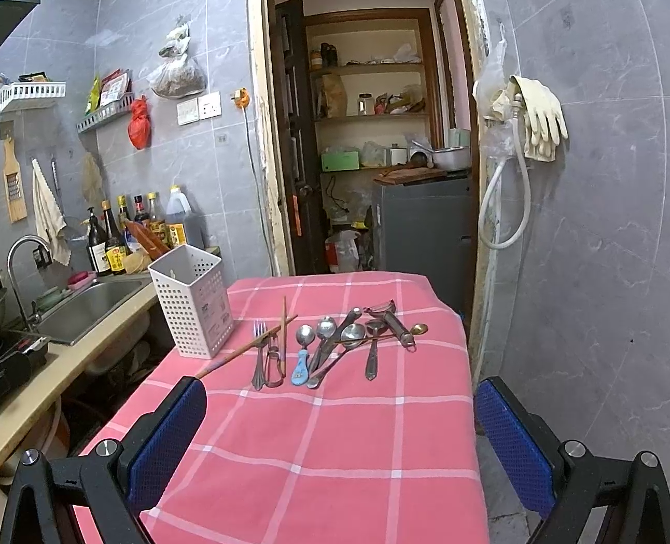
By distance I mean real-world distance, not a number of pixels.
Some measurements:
**How much distance lies between point (513, 96) and point (349, 157), point to point? A rough figure will do.**
144cm

**Give the pixel coordinates of a peeler.**
(395, 322)

**Could you work out the distance between the pink checked table at (335, 457) and point (252, 161)? A rough figure will do.**
92cm

**Point to a white perforated utensil holder, then give the depth in centimetres.**
(193, 300), 44cm

**Can you estimate how far point (421, 272) is from point (436, 193)? A rough figure will do.**
37cm

